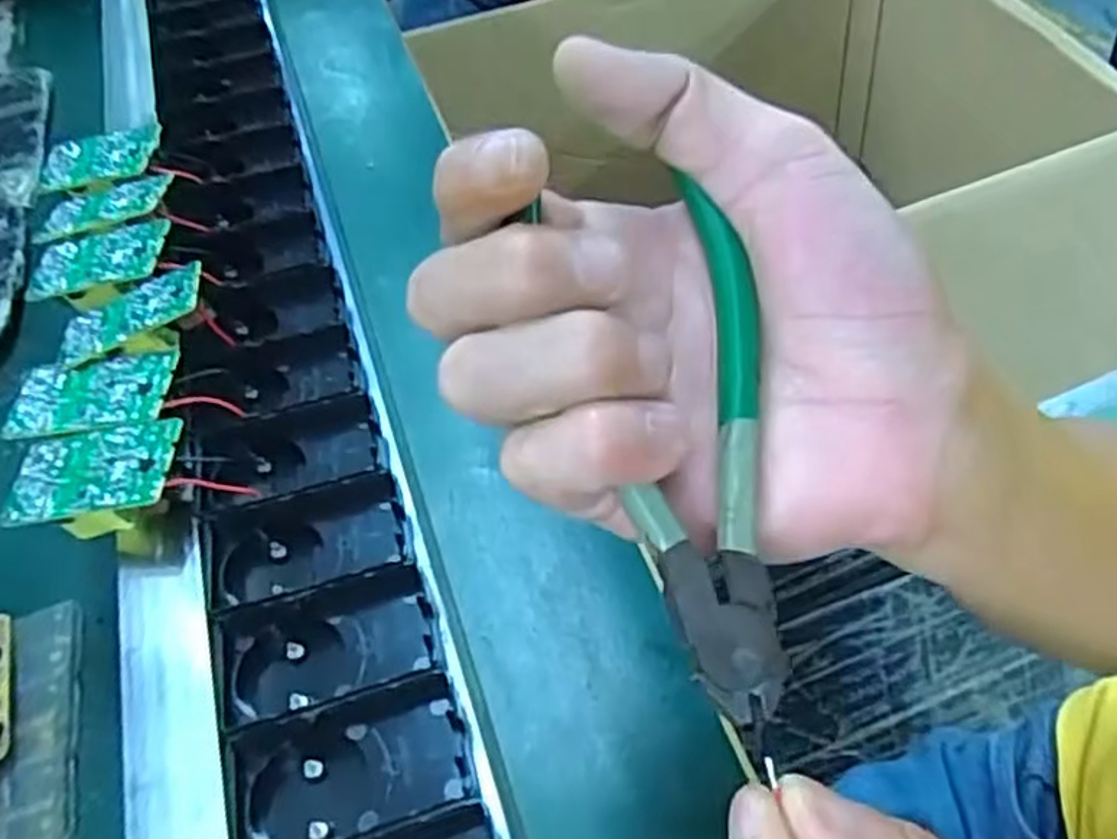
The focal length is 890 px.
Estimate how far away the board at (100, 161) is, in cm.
46.6
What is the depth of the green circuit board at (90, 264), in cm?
41.4
